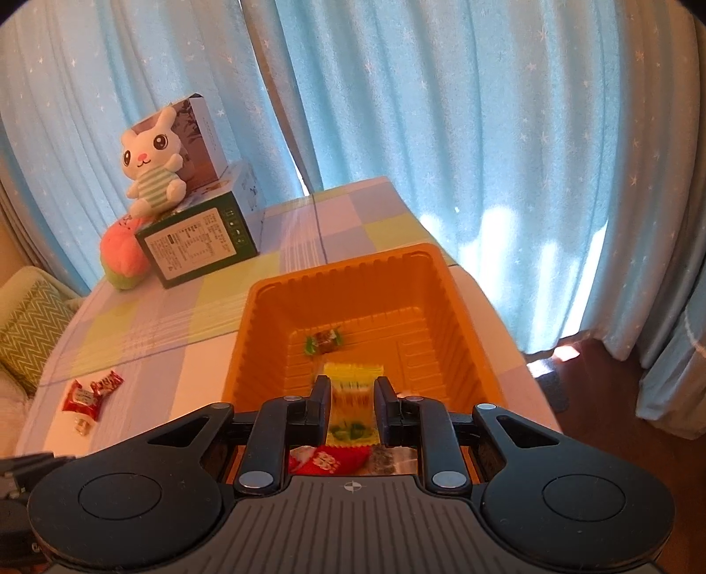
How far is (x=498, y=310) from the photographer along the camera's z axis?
98.5 centimetres

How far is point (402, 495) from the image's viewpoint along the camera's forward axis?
5.3cm

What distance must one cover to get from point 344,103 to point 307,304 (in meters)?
0.56

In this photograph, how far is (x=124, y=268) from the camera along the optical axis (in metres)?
0.54

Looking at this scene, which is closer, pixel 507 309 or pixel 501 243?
pixel 501 243

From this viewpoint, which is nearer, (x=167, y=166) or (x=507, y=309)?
(x=167, y=166)

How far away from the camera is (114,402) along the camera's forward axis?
37.2cm

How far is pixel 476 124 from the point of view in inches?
24.66

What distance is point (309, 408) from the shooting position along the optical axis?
97mm

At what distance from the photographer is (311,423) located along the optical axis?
0.09m

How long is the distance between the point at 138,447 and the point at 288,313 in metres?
0.33

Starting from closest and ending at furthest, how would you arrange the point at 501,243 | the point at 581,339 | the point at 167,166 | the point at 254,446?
1. the point at 254,446
2. the point at 167,166
3. the point at 501,243
4. the point at 581,339

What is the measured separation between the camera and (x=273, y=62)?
55.5cm

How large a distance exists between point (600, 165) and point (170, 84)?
1.11m

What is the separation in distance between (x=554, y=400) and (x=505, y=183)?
2.469ft

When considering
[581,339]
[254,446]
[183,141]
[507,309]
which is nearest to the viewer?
[254,446]

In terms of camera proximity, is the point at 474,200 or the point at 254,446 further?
the point at 474,200

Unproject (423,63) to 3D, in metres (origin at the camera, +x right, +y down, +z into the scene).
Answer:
(0.159, -0.526, 0.568)

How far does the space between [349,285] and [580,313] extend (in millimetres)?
1006

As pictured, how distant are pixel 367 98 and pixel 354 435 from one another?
73.1cm

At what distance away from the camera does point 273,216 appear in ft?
2.25

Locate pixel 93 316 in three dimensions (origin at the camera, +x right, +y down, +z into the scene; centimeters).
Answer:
(-56.8, 2.2, 57.4)

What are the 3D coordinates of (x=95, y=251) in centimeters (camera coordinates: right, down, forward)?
(-106.7, -23.1, 107.5)
